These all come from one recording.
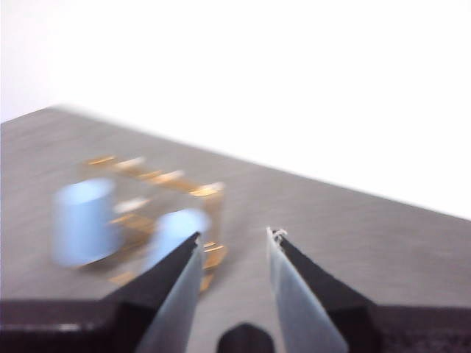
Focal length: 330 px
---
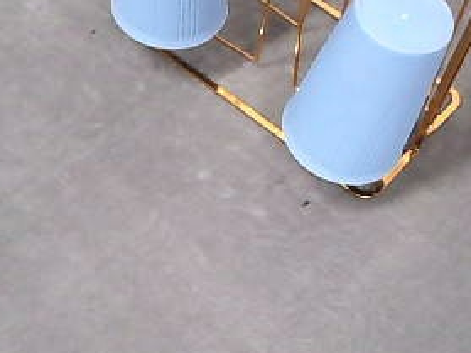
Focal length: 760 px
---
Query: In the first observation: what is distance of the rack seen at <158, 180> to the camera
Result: ~51.2 cm
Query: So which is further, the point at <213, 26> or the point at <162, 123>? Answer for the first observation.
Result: the point at <162, 123>
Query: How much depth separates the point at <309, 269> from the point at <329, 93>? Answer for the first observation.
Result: ~67.6 cm
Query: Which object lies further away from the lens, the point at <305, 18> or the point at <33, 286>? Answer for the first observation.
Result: the point at <305, 18>
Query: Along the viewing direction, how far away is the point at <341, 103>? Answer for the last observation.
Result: ~44.4 cm
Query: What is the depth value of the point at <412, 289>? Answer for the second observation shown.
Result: ~49.7 cm
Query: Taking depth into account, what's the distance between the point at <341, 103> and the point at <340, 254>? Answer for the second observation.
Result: ~11.1 cm
